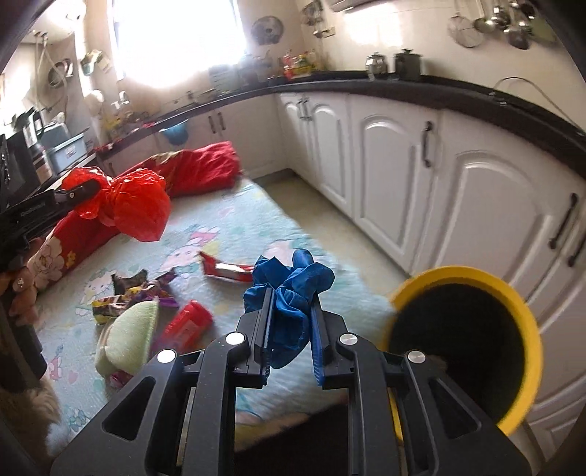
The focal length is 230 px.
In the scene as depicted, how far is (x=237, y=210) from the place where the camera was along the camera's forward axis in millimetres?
393

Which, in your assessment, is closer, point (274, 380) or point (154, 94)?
point (274, 380)

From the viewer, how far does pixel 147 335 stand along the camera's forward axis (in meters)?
0.167

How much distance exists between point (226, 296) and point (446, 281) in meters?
0.311

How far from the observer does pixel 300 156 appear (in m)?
1.380

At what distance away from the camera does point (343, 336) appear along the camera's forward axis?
0.251 feet

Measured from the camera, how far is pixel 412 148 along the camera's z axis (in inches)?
20.86

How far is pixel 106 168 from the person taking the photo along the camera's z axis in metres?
1.084

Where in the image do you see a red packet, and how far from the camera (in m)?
(189, 322), 0.206 m

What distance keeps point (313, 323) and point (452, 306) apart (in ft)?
1.103

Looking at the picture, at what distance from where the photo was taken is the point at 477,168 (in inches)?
14.01

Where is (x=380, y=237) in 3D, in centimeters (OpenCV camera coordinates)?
(37.2, -1.0, 88.8)

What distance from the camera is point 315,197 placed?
1.436 m

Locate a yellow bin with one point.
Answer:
[513, 297]

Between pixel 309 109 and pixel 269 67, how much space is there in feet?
3.283

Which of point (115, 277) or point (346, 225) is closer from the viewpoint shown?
point (115, 277)

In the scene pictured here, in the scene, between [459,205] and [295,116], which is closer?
[459,205]

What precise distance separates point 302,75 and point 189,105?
1.071 metres

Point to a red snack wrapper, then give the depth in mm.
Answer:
(227, 271), 262 mm

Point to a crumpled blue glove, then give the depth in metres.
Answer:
(293, 282), 0.112 metres

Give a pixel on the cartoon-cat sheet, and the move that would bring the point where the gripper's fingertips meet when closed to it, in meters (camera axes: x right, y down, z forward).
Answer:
(227, 227), offset (-0.106, -0.057, 0.231)

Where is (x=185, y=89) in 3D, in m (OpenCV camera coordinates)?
(-0.900, -1.288, 1.438)
